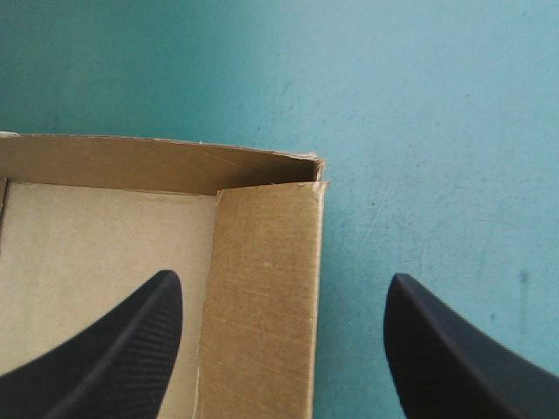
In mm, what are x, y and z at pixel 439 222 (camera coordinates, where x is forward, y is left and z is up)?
(332, -124, -25)

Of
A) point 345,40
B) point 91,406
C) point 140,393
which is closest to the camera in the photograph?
point 91,406

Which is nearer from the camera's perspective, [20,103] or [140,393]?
[140,393]

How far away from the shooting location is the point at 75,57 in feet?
1.26

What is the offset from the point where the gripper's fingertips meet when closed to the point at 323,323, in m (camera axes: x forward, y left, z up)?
(0.204, -0.033, -0.069)

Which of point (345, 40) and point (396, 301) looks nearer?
point (396, 301)

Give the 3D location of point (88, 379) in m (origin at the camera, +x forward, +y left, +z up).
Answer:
(0.069, 0.030, -0.030)

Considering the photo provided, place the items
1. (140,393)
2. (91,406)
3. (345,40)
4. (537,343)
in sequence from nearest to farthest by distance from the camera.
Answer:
1. (91,406)
2. (140,393)
3. (537,343)
4. (345,40)

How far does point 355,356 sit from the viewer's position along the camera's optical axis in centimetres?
32.0

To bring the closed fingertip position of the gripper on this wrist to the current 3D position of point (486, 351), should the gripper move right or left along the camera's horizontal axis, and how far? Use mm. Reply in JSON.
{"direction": "right", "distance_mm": 38}

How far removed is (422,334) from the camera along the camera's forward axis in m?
0.10

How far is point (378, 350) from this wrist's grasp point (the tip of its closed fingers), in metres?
0.23

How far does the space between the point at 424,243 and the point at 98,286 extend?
0.843ft

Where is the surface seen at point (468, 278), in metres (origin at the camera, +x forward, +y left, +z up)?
(0.323, -0.141, -0.067)

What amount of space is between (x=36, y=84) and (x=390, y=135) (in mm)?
308

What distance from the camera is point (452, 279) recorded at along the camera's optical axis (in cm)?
32.4

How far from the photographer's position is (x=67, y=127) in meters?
0.37

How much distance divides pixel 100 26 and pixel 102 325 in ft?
1.21

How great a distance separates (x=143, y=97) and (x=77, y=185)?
3.62 inches

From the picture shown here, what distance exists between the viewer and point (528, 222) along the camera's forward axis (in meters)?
0.33

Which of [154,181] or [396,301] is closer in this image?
[396,301]

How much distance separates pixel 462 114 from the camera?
0.35 metres

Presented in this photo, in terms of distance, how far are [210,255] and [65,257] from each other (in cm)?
11.8

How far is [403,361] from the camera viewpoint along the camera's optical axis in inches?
4.17

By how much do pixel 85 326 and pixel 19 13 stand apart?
286mm

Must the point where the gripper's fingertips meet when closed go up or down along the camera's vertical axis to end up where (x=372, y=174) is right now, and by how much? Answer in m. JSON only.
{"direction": "up", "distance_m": 0.044}

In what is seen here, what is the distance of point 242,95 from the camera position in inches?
14.37
